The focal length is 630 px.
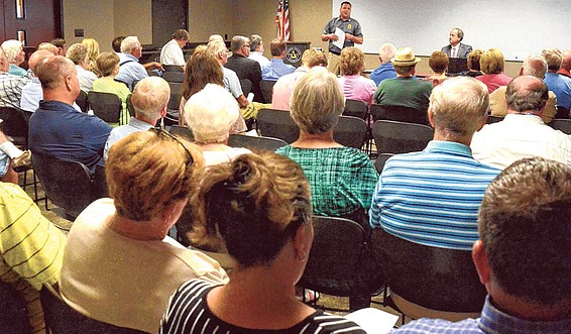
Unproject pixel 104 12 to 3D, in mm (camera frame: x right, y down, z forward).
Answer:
(-3367, -2871, 11749)

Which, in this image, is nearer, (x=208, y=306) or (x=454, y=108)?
(x=208, y=306)

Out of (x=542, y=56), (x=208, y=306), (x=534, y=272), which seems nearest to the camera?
(x=534, y=272)

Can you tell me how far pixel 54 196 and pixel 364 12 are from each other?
10.7m

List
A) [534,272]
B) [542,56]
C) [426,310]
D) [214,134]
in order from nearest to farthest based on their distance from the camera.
[534,272], [426,310], [214,134], [542,56]

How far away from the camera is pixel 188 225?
277 centimetres

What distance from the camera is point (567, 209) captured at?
3.61ft

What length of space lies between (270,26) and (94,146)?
37.4 ft

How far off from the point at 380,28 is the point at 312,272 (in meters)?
11.3

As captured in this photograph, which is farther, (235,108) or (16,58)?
(16,58)

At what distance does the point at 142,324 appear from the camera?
162 centimetres

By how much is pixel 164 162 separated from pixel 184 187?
0.09 metres

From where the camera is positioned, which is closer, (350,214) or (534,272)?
(534,272)

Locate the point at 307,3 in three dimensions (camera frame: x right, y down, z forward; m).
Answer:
(0.49, -3.66, 14.06)

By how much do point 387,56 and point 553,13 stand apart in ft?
16.8

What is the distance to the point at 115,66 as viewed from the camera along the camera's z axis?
5.87 m

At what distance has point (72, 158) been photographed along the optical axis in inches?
149

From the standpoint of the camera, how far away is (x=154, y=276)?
163 cm

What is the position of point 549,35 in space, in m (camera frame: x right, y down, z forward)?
(4.76, -2.36, 11.22)

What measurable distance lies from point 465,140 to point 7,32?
9.80 meters

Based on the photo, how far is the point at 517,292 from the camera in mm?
1106

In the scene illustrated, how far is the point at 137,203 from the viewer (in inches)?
65.2

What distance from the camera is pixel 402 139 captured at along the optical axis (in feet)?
15.1
